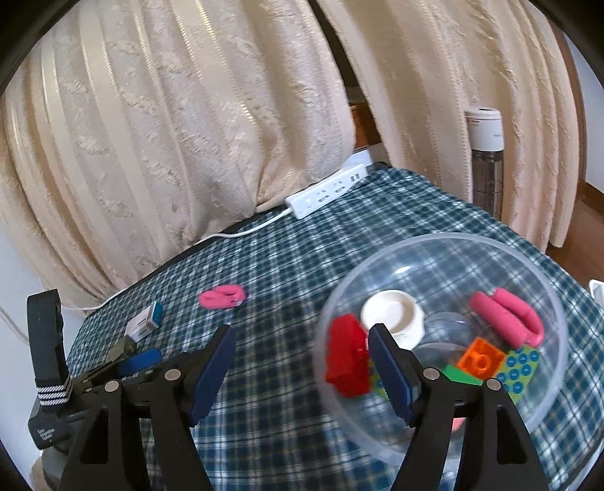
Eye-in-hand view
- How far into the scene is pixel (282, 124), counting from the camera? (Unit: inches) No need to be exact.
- 17 in, roughly.
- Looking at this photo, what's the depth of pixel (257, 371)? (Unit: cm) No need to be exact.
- Approximately 22 cm.
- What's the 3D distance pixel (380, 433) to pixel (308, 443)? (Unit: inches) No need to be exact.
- Estimated: 2 in.
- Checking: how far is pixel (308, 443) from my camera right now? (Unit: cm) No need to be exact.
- Pixel (308, 443) sits about 15 cm away.
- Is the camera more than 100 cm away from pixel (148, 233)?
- no
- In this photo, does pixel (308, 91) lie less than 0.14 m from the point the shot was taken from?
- no
